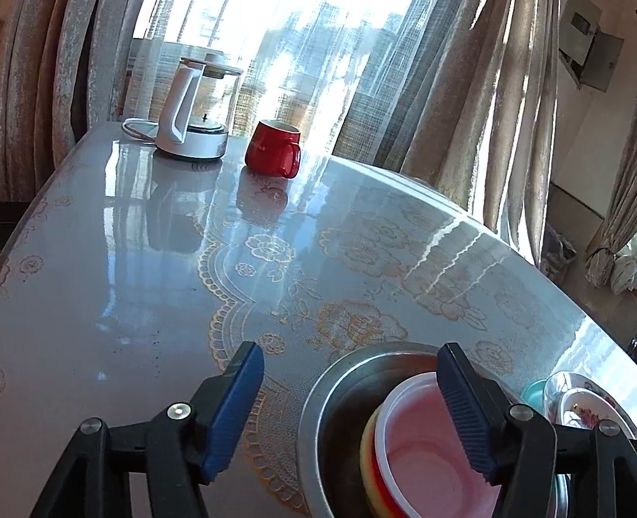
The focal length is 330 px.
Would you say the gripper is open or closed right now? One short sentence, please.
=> The gripper is open.
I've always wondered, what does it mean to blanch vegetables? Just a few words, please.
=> Boil briefly, then chill in ice water
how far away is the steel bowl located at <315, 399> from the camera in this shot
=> 14.8 centimetres
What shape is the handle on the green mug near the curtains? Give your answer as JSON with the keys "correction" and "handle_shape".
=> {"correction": "The mug is red, not green", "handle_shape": "curved loop"}
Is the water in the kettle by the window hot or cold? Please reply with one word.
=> Unknown
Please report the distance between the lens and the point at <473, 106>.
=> 98.7 centimetres
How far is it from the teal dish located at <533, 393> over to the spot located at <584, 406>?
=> 7.0 centimetres
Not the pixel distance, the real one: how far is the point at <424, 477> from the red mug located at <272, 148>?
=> 50.0 centimetres
